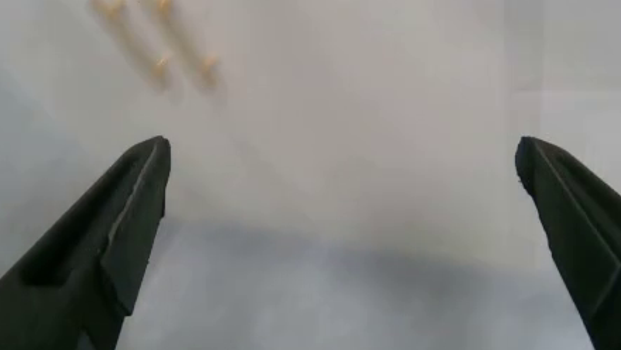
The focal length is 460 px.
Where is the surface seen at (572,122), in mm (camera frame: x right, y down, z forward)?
(258, -53, 455)

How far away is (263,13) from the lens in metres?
0.47

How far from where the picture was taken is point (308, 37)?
477mm

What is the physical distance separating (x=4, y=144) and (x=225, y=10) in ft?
1.93

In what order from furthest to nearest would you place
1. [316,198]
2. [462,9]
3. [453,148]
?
1. [316,198]
2. [453,148]
3. [462,9]

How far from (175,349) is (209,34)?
29.66 inches

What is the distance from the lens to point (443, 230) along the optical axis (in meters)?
0.72

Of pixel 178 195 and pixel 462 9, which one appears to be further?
pixel 178 195

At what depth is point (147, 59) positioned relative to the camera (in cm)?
60.3

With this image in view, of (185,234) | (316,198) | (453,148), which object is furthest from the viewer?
(185,234)

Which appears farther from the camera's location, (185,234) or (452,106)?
(185,234)

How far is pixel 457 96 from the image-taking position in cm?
47.8

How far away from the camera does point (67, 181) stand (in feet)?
3.09

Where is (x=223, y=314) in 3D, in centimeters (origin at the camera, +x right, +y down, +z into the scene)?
(-19.1, 30.3, 103.1)

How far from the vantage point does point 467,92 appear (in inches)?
18.51

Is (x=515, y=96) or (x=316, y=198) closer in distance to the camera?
(x=515, y=96)

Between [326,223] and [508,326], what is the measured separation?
0.36 metres

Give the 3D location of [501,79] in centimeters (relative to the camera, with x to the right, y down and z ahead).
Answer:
(18.3, -9.2, 44.2)

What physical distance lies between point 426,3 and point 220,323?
0.83 m

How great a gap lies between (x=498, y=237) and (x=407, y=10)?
0.41 m

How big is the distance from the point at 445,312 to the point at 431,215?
0.27 m

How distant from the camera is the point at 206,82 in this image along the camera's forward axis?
23.74 inches

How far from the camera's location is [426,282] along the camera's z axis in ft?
2.99
